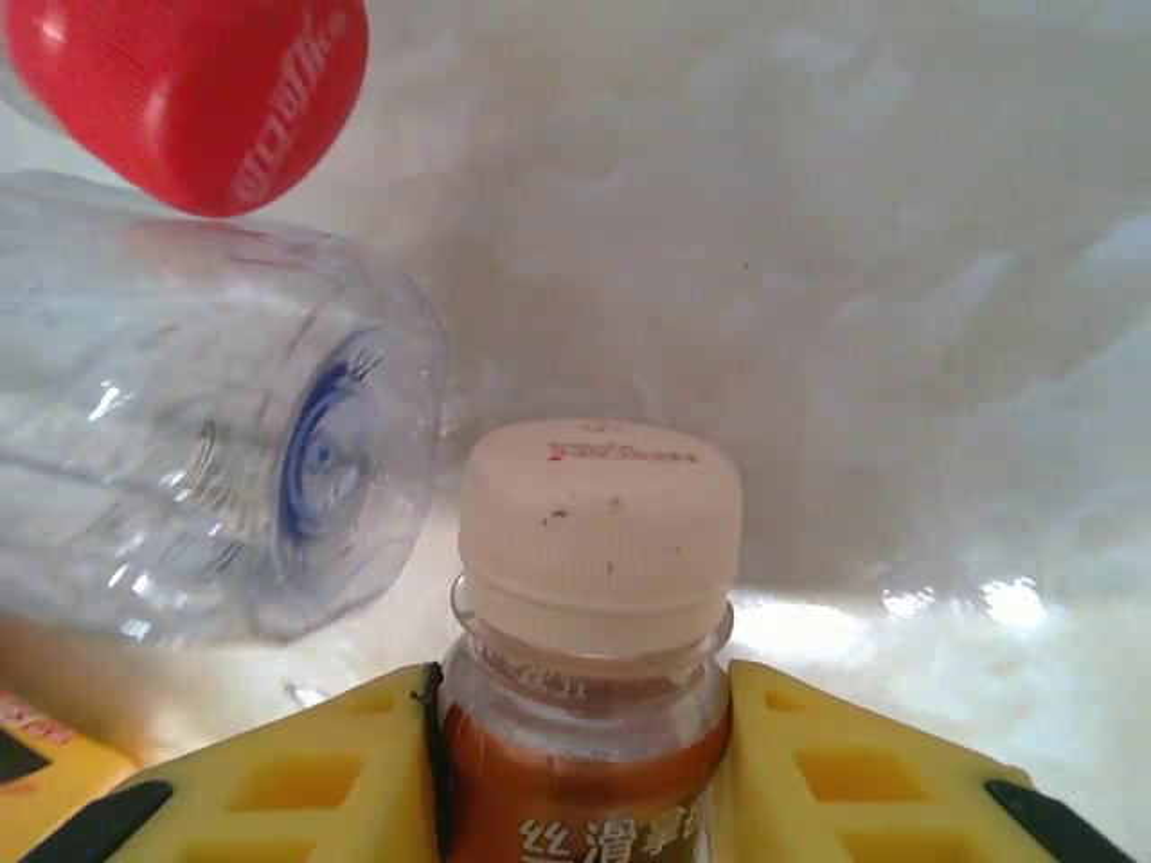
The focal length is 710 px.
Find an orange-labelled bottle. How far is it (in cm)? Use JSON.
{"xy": [588, 720], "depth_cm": 7.3}
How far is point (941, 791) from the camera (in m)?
0.062
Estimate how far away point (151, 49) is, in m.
0.061
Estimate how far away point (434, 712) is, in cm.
8.0
